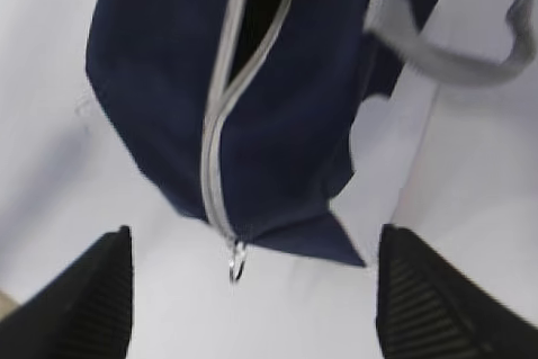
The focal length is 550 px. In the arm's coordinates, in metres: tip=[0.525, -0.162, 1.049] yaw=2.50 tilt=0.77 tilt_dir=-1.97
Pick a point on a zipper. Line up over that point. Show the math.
Zipper: at (223, 97)
Where the gripper would land: (336, 306)
Offset right in the picture ≈ -0.029 m
Offset up in the picture ≈ 0.078 m
Picture right, in the arm's axes = (cos(yaw), sin(yaw)) = (cos(2.50), sin(2.50)) = (-0.801, 0.598)
Picture up, in the arm's axes = (-sin(yaw), cos(yaw)) = (-0.598, -0.801)
Move = offset right * picture right + offset up * picture up = -0.029 * (-0.801, 0.598) + 0.078 * (-0.598, -0.801) = (-0.023, -0.080) m
New position = tip + move = (0.525, -0.162) + (-0.023, -0.080) = (0.502, -0.242) m
Length of the move = sqrt((-0.023)^2 + (-0.080)^2) = 0.083 m
Lined up already (within 0.02 m)? 0.083 >= 0.02, so no
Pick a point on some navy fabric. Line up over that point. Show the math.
Navy fabric: at (158, 18)
Where the gripper would land: (336, 306)
Offset right in the picture ≈ -0.052 m
Offset up in the picture ≈ 0.108 m
Picture right, in the arm's axes = (cos(yaw), sin(yaw)) = (cos(2.50), sin(2.50)) = (-0.801, 0.598)
Picture up, in the arm's axes = (-sin(yaw), cos(yaw)) = (-0.598, -0.801)
Move = offset right * picture right + offset up * picture up = -0.052 * (-0.801, 0.598) + 0.108 * (-0.598, -0.801) = (-0.023, -0.118) m
New position = tip + move = (0.525, -0.162) + (-0.023, -0.118) = (0.502, -0.280) m
Length of the move = sqrt((-0.023)^2 + (-0.118)^2) = 0.120 m
Lined up already (within 0.02 m)? 0.120 >= 0.02, so no
